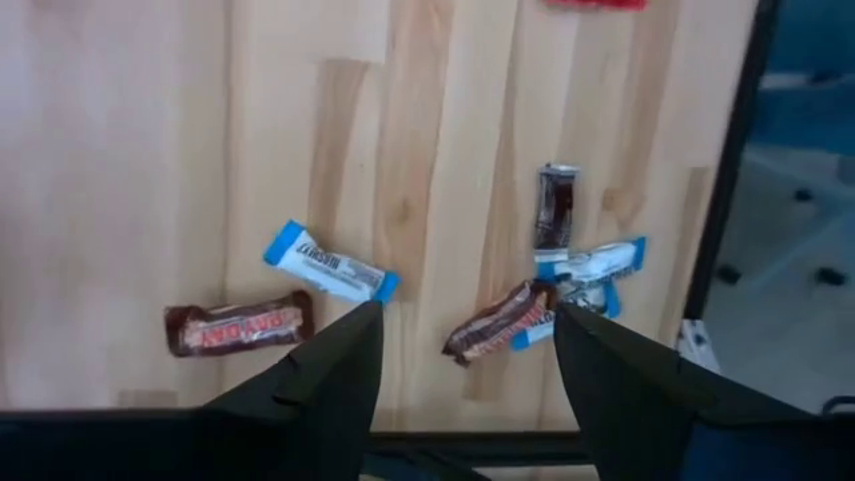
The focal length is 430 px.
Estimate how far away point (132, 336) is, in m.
0.302
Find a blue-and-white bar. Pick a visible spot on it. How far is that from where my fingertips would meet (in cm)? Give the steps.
Where the fingertips would meet: at (471, 320), depth ≈ 11.0 cm
Blue-and-white bar: at (329, 262), depth ≈ 29.5 cm
Ahead = object depth - fingertip depth = 29.5 - 11.0 = 18.5 cm
Right of the fingertips ≈ -8.0 cm
Down from the fingertips ≈ -0.7 cm
Distance = √(ahead² + right² + down²) = √(18.5² + (-8.0)² + (-0.7)²) = 20.2 cm
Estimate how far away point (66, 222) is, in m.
0.280
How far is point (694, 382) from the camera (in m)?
0.066
